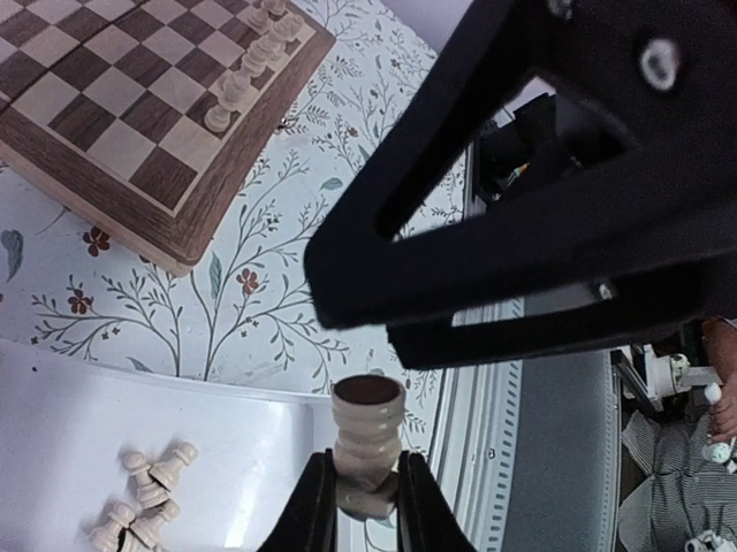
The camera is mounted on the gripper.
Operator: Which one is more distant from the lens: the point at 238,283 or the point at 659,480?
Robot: It's the point at 659,480.
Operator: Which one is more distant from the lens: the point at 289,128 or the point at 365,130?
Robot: It's the point at 365,130.
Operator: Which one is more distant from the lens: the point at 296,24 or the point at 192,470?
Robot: It's the point at 296,24.
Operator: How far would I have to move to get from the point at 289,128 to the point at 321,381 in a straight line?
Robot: Approximately 19.9 centimeters.
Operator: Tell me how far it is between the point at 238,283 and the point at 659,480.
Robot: About 102.9 centimeters apart.
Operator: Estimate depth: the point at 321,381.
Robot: Roughly 24.9 centimeters.
